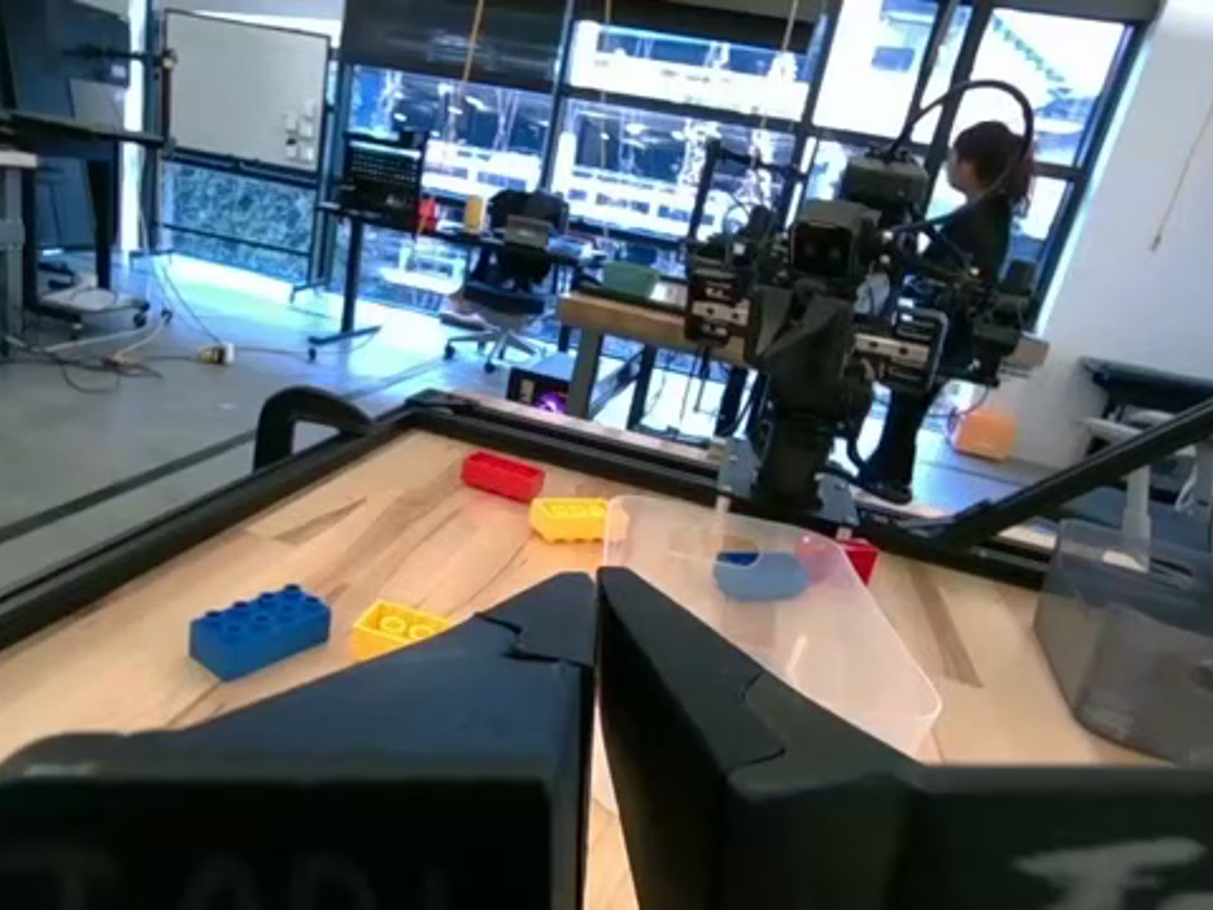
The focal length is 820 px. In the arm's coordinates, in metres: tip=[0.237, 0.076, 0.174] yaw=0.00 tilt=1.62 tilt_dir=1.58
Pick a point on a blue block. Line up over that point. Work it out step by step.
Blue block: at (269, 628)
Going straight down, the gripper lands: below the image
Error right in the image ≈ -0.105 m
Error up in the image ≈ 0.271 m
Image right, in the arm's axes = (cos(yaw), sin(yaw)) = (cos(0.00), sin(0.00)) = (1.000, 0.000)
Image up, in the arm's axes = (-sin(yaw), cos(yaw)) = (0.000, 1.000)
Move = error right · image right + error up · image up = -0.105 · (1.000, 0.000) + 0.271 · (0.000, 1.000) = (-0.105, 0.271) m
Target = tip + move = (0.237, 0.076) + (-0.105, 0.271) = (0.132, 0.347) m
Distance to move = √((-0.105)² + 0.271²) = 0.291 m
Lined up already (within 0.02 m)? 0.291 ≥ 0.02, so no
